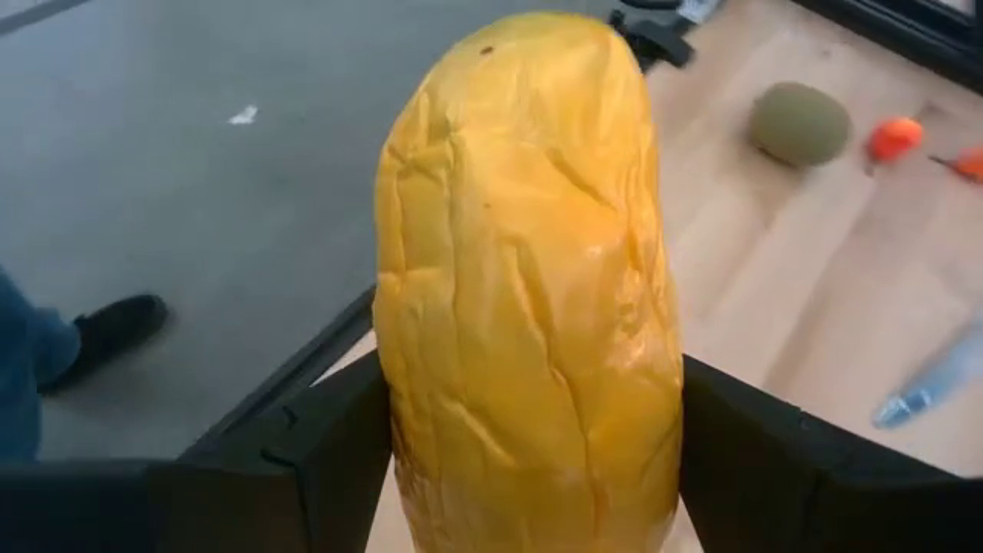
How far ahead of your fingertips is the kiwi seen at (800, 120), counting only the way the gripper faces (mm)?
277 millimeters
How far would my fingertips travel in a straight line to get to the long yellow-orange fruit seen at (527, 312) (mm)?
38 millimeters
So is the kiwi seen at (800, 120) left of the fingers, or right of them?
Right
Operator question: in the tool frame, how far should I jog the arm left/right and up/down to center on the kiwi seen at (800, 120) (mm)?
Right by 214 millimeters and up by 38 millimeters
